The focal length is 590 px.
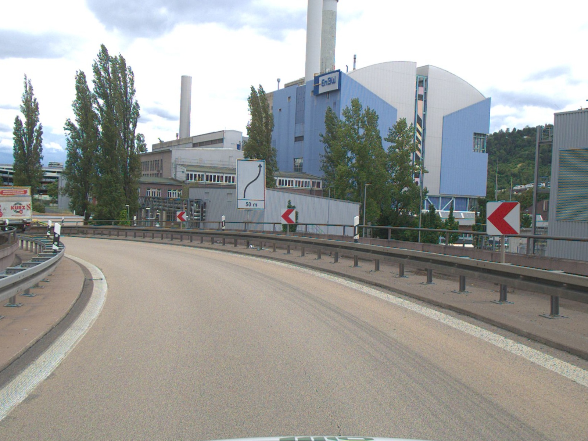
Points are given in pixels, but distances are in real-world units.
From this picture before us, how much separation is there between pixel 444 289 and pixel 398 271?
11.1 feet

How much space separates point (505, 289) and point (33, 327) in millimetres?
7847

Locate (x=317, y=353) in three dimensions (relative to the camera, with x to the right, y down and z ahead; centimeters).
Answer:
(27, 144, 675)

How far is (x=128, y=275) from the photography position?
16223 mm

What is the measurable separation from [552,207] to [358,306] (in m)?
40.0

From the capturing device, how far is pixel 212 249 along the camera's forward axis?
1005 inches

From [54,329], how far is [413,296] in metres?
6.01

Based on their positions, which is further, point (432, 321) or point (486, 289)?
point (486, 289)

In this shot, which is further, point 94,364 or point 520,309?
point 520,309

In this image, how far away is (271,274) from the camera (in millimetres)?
15184

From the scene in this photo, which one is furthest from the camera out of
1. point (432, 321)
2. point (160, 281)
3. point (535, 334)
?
point (160, 281)

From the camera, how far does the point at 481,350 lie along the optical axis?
6631 millimetres

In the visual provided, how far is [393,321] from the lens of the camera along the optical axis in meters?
8.45

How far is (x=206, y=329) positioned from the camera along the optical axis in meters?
8.24

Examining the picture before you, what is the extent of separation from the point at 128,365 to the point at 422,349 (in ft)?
10.7

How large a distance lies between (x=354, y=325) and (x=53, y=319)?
4.54m

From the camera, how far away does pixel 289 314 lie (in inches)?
371

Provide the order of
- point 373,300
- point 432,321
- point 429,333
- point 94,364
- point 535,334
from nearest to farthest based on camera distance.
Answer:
point 94,364, point 535,334, point 429,333, point 432,321, point 373,300

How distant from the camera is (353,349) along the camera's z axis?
22.5 ft

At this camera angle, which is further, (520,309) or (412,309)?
(412,309)

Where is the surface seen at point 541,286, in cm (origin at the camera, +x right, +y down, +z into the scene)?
(331, 85, 794)

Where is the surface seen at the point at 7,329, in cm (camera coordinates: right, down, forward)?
(-384, 139, 796)

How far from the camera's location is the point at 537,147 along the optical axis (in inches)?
2053
